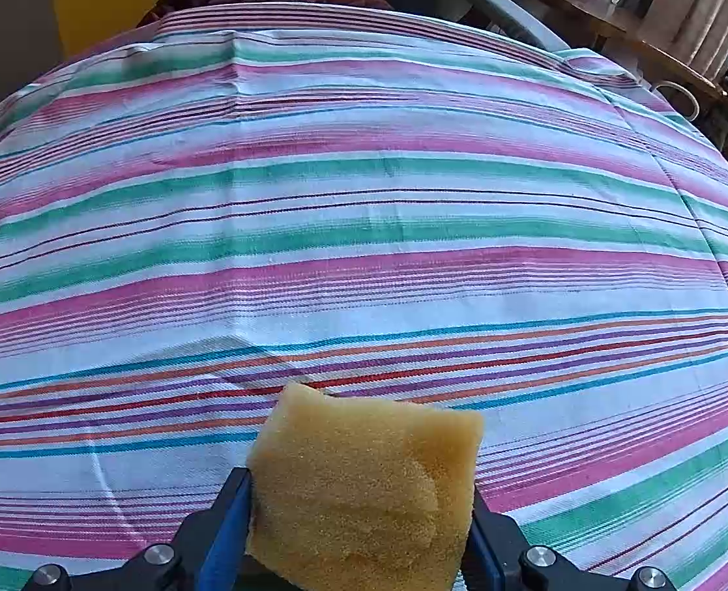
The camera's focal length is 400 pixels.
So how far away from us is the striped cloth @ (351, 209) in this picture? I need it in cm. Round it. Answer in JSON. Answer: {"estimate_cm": 18}
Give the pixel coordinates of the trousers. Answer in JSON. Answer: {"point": null}
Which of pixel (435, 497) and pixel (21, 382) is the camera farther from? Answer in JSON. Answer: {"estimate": "pixel (21, 382)"}
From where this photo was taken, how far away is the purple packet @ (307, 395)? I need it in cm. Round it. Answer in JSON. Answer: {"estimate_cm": null}
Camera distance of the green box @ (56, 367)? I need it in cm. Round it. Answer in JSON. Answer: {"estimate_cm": null}
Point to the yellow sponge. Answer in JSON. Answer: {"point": [364, 502]}
